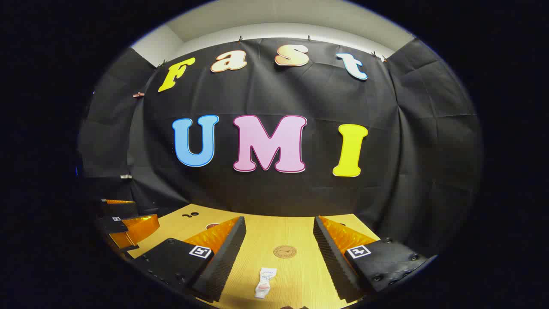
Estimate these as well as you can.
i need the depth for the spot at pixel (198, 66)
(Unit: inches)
22.5 inches from the camera.
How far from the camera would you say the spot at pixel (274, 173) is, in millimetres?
About 684 millimetres.
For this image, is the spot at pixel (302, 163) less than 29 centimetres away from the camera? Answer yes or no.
no
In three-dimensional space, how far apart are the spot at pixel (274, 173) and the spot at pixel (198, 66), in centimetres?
Estimated: 88.8 centimetres.
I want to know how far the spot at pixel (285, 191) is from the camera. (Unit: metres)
Estimated at 0.705 metres.
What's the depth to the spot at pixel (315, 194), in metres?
I'd estimate 0.696 metres.
